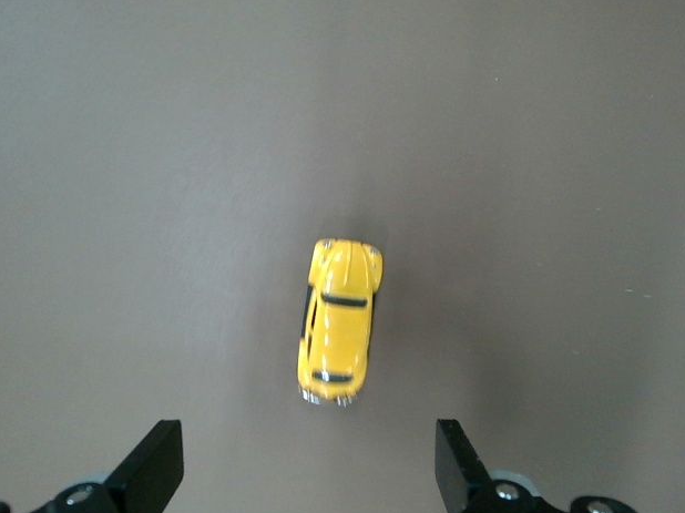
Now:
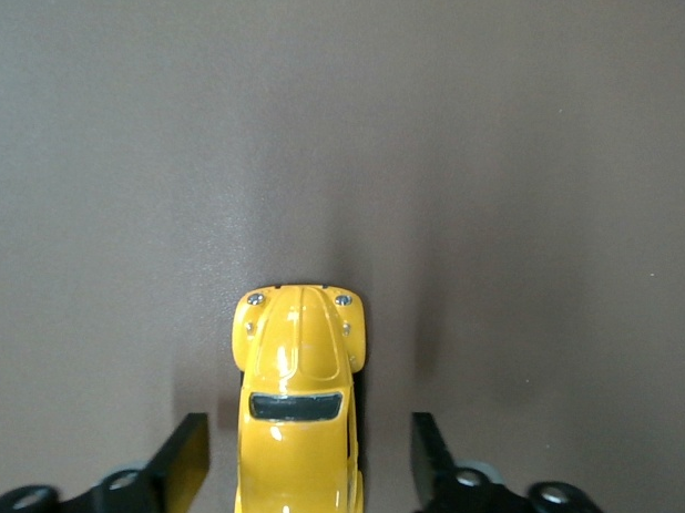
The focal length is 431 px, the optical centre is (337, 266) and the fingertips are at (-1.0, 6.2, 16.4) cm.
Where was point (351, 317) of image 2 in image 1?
[376, 261]
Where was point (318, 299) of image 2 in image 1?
[360, 249]
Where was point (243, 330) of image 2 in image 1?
[317, 260]
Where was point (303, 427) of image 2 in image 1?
[347, 312]
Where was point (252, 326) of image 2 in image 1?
[323, 259]
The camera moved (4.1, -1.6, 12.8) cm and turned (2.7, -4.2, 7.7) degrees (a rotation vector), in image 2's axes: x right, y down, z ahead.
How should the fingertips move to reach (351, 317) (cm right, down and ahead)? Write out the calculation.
Same point in image 1: (376, 261)
Lens distortion: small
Corrected for the turn = (376, 261) rotated by (-2.7, 4.2, -7.7) degrees = (408, 274)
Disparity in x = 408 - 351 = 57 px
Pixels from centre = 408 - 337 = 71 px
Depth = (focal length · move right - pixels from centre · move ahead) / disparity = (431 · 4.1 - 71 · 12.8) / 57 = (1767.1 - 908.8) / 57 = 858.3 / 57 = 15.1 cm
Right of the camera = (x - centre x) · depth / focal length = (351 - 337) · 15.1 / 431 = 0.5 cm
Down from the camera = (y - centre y) · depth / focal length = (317 - 266) · 15.1 / 431 = 1.8 cm
Offset = (right, down, depth) - fingertips = (0.5, 1.8, 15.1) - (-1.0, 6.2, 16.4) = (1.5, -4.4, -1.3) cm
Would the fingertips close on that exact spot? no
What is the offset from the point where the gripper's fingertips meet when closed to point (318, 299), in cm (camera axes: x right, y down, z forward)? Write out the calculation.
Same point in image 1: (360, 249)
Lens distortion: small
Corrected for the turn = (360, 249) rotated by (-2.7, 4.2, -7.7) degrees = (391, 264)
Disparity in x = 391 - 318 = 73 px
Pixels from centre = 391 - 337 = 54 px
Depth = (focal length · move right - pixels from centre · move ahead) / disparity = (431 · 4.1 - 54 · 12.8) / 73 = (1767.1 - 691.2) / 73 = 1075.9 / 73 = 14.7 cm
Right of the camera = (x - centre x) · depth / focal length = (318 - 337) · 14.7 / 431 = -0.6 cm
Down from the camera = (y - centre y) · depth / focal length = (299 - 266) · 14.7 / 431 = 1.1 cm
Offset = (right, down, depth) - fingertips = (-0.6, 1.1, 14.7) - (-1.0, 6.2, 16.4) = (0.4, -5.1, -1.7) cm
Would the fingertips close on that exact spot? no
